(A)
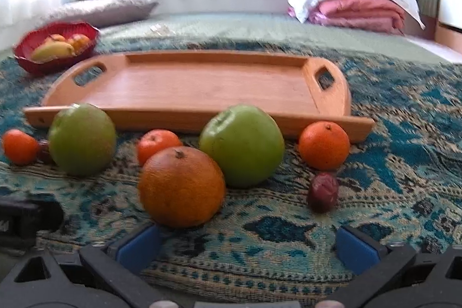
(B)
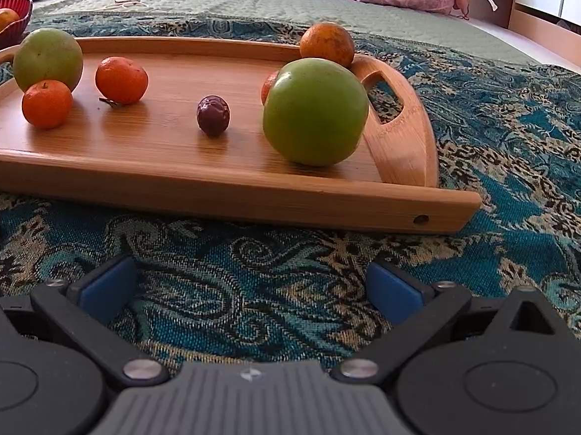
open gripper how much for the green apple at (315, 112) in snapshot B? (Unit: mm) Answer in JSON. {"estimate_mm": 53}
